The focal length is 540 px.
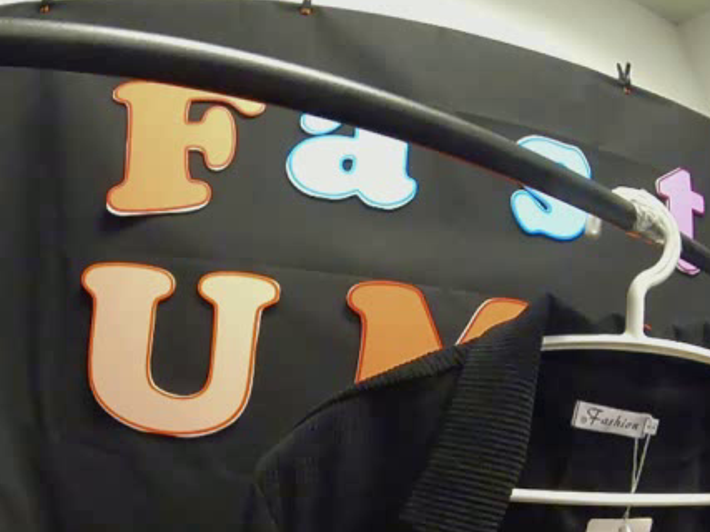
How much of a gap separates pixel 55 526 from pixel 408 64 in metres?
1.282

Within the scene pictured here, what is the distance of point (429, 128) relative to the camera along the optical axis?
20.1 centimetres

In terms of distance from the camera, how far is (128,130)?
90.8 centimetres

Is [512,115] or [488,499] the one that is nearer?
[488,499]

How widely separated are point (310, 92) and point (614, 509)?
0.282 meters

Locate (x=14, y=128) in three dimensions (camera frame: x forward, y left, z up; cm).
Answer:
(86.4, 64.2, 34.2)

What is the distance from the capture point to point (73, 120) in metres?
0.895

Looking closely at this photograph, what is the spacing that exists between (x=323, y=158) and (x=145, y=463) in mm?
699

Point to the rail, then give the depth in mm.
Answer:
[120, 60], 143 mm

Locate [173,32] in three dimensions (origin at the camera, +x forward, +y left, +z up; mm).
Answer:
(988, 347, 582)

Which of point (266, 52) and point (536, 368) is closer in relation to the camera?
point (536, 368)

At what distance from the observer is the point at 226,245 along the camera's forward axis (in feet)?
2.926

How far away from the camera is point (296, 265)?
2.966 ft

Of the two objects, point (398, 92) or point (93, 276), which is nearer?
point (93, 276)

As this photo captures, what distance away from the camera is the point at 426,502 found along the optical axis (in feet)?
0.715

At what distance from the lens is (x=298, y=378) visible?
2.880ft

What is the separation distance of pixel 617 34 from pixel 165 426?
60.56 inches

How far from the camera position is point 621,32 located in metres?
1.198
